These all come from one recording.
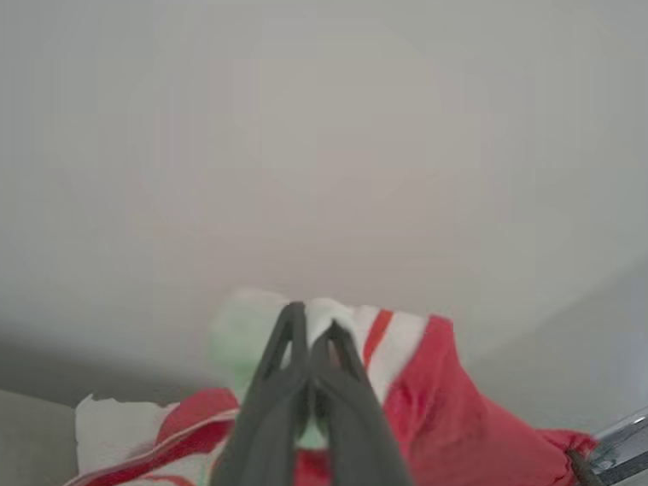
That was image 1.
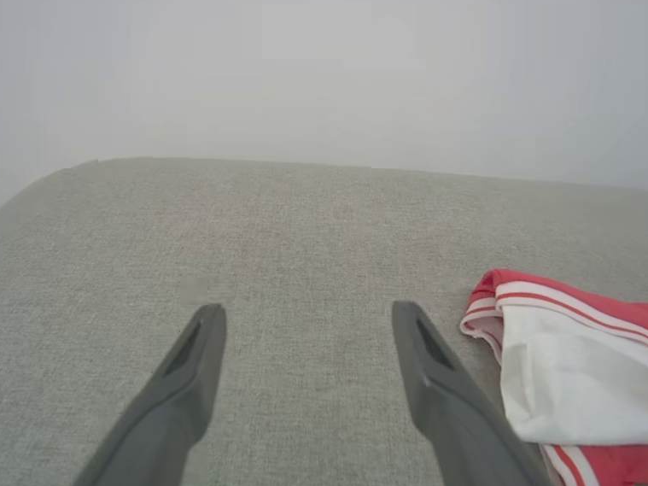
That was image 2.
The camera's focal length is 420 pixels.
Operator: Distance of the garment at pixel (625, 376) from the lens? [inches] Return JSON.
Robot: {"value_in": 7.4}
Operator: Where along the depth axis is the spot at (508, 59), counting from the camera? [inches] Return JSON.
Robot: {"value_in": 22.5}
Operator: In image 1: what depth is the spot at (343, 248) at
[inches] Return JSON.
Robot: {"value_in": 15.8}
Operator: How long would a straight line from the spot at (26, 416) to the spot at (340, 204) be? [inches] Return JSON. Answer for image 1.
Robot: {"value_in": 10.7}
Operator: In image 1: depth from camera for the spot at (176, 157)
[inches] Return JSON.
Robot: {"value_in": 12.1}
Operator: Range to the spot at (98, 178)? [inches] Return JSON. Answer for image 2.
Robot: {"value_in": 16.3}
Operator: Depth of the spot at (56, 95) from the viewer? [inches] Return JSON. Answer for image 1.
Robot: {"value_in": 10.3}
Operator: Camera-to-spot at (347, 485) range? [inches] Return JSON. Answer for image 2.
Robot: {"value_in": 7.2}
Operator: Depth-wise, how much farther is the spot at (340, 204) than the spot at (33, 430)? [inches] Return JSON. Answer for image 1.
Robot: {"value_in": 4.6}
